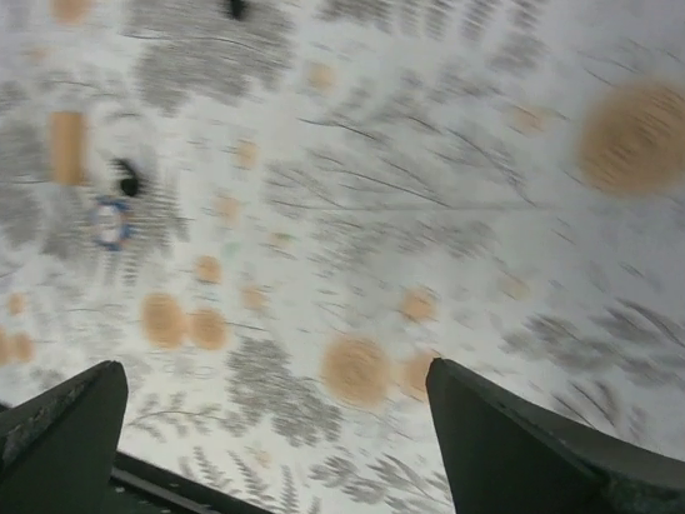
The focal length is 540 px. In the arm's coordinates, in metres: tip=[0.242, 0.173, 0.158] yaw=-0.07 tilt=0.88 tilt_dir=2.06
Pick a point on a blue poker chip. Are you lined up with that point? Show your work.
Blue poker chip: at (109, 211)
Where the gripper would land if it went straight down: (440, 300)
Error right in the picture ≈ -0.238 m
Error up in the picture ≈ 0.047 m
Picture right, in the arm's axes = (cos(yaw), sin(yaw)) = (cos(-0.07), sin(-0.07)) = (0.998, -0.070)
Picture up, in the arm's axes = (-sin(yaw), cos(yaw)) = (0.070, 0.998)
Move = error right × picture right + error up × picture up = -0.238 × (0.998, -0.070) + 0.047 × (0.070, 0.998) = (-0.234, 0.064) m
Goal = tip + move = (0.242, 0.173) + (-0.234, 0.064) = (0.008, 0.237) m
Length of the move = √((-0.234)² + 0.064²) = 0.243 m
Lined up (within 0.02 m)? 0.243 ≥ 0.02, so no
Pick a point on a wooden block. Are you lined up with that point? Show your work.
Wooden block: at (65, 121)
Where the gripper would land if it went straight down: (440, 300)
Error right in the picture ≈ -0.277 m
Error up in the picture ≈ 0.113 m
Picture right, in the arm's axes = (cos(yaw), sin(yaw)) = (cos(-0.07), sin(-0.07)) = (0.998, -0.070)
Picture up, in the arm's axes = (-sin(yaw), cos(yaw)) = (0.070, 0.998)
Move = error right × picture right + error up × picture up = -0.277 × (0.998, -0.070) + 0.113 × (0.070, 0.998) = (-0.269, 0.132) m
Goal = tip + move = (0.242, 0.173) + (-0.269, 0.132) = (-0.027, 0.305) m
Length of the move = √((-0.269)² + 0.132²) = 0.300 m
Lined up (within 0.02 m)? 0.300 ≥ 0.02, so no
